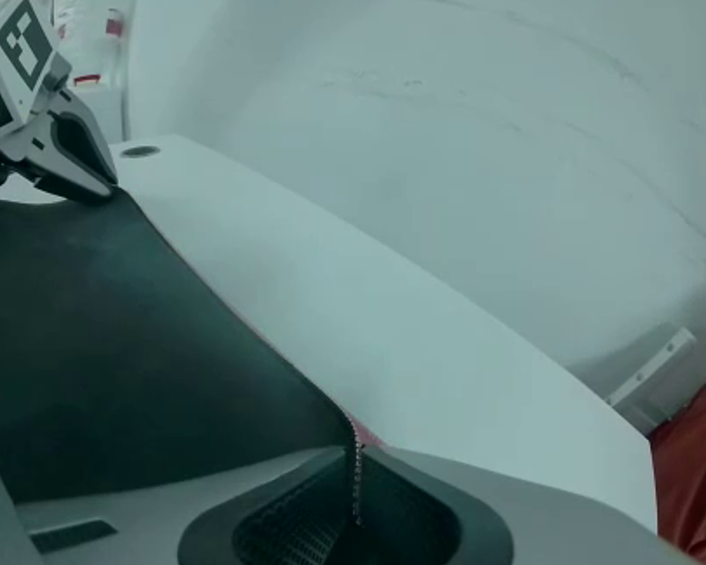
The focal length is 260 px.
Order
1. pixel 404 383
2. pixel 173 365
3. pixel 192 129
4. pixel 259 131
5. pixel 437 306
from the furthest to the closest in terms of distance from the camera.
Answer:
pixel 192 129
pixel 259 131
pixel 437 306
pixel 404 383
pixel 173 365

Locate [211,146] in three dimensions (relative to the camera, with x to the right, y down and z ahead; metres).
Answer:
(-0.343, -0.337, 0.573)

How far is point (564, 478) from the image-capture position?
0.114 m

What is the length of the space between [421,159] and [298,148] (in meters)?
0.230

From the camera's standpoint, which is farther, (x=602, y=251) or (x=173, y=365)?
(x=602, y=251)

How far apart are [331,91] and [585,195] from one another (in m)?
0.395

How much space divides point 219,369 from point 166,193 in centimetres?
24.6

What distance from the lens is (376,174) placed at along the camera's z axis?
0.399 metres

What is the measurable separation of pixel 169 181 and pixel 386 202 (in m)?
0.304

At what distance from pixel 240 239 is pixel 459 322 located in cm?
20.4

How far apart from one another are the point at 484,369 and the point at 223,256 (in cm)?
22.1

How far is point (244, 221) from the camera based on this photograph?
247 mm

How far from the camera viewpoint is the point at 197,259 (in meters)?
0.188

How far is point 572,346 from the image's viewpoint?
311 mm

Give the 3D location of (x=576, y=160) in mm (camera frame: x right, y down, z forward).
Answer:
(265, -155, 246)

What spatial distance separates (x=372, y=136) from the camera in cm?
37.8

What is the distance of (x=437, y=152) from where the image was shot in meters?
0.339

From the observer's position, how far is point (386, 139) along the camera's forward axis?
369 mm

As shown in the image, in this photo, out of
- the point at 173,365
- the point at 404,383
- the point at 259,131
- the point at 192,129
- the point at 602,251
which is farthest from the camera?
the point at 192,129

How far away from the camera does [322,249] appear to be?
243 mm

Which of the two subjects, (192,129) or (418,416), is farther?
(192,129)

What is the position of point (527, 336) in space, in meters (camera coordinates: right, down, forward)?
(0.266, 0.077, 0.345)
